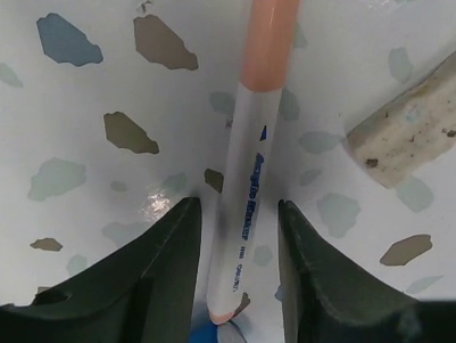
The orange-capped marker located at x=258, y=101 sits 4.1 cm from the gripper's fingertips.
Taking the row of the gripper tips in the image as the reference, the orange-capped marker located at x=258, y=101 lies above it.
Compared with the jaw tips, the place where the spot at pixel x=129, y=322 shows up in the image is lower.
